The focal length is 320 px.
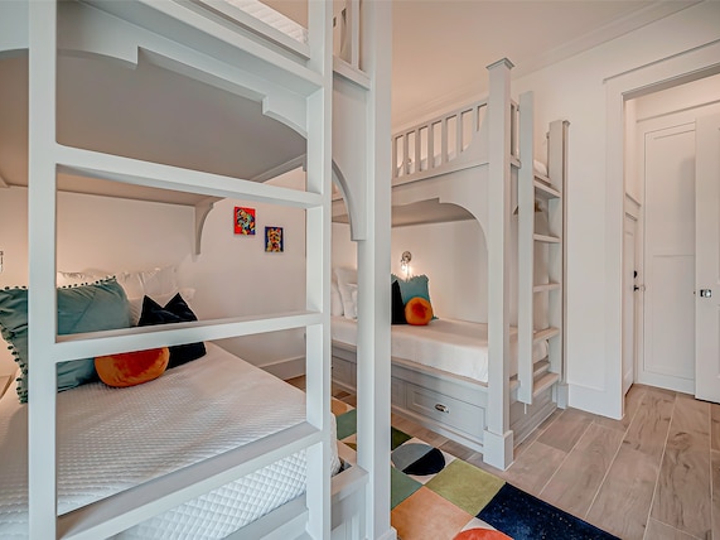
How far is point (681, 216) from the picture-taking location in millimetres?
2856

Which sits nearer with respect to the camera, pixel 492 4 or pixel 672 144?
pixel 492 4

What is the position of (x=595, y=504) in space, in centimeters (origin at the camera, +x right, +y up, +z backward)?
(111, -110, -151)

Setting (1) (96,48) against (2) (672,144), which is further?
(2) (672,144)

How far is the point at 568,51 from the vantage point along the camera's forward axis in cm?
256

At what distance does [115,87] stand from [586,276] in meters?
2.97

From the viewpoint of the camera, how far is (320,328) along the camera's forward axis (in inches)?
34.8

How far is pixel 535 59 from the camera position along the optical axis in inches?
107

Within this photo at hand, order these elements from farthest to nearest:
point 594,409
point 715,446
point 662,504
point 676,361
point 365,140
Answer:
point 676,361, point 594,409, point 715,446, point 662,504, point 365,140

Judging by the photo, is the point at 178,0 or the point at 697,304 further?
the point at 697,304

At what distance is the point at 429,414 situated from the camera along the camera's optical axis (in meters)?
2.24

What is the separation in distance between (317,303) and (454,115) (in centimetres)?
181

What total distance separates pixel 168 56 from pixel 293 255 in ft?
8.65

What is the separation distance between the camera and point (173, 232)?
2.64 m

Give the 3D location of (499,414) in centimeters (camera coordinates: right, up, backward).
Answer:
(79, -81, -181)

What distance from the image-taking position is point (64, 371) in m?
1.39

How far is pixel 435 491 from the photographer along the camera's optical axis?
1593 mm

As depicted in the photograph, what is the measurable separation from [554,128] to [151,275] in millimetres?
3237

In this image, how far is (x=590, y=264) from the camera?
2448 mm

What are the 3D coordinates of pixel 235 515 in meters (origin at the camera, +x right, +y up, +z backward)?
(-0.34, -0.66, -0.87)

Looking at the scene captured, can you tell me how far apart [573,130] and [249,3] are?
265cm

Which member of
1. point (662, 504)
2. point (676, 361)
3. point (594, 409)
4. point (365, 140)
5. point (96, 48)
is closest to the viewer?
point (96, 48)

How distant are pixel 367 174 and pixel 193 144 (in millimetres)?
907
